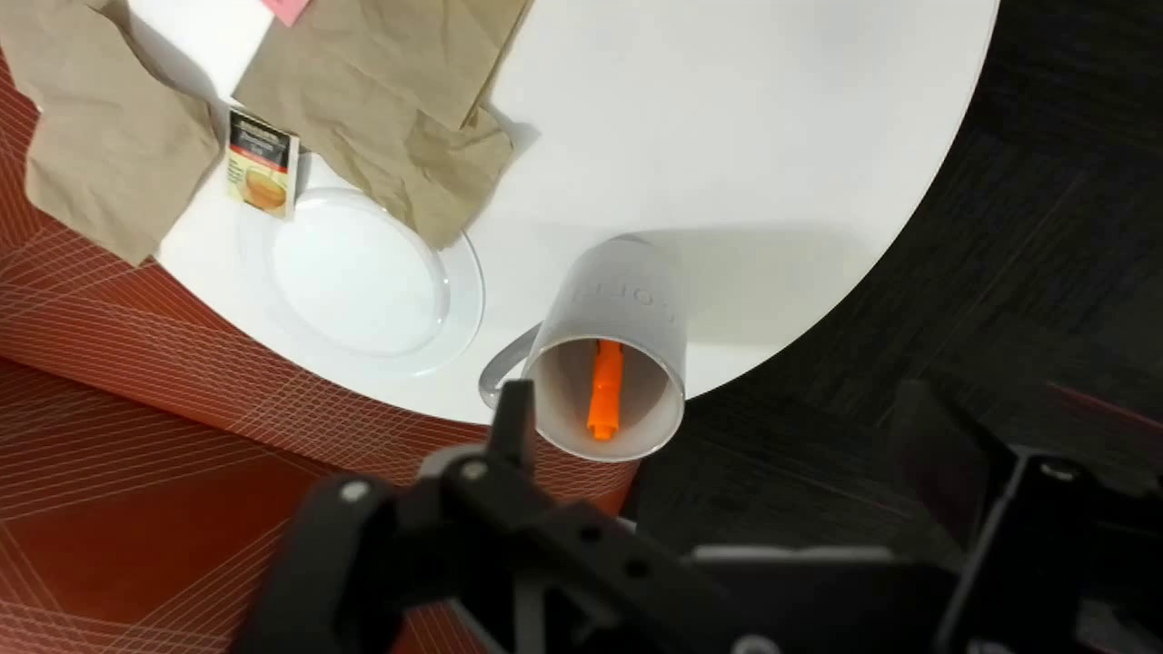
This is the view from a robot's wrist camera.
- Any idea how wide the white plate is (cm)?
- 18.4 centimetres
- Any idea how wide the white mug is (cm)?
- 12.3 centimetres
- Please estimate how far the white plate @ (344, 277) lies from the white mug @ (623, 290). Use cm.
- 22.6 centimetres
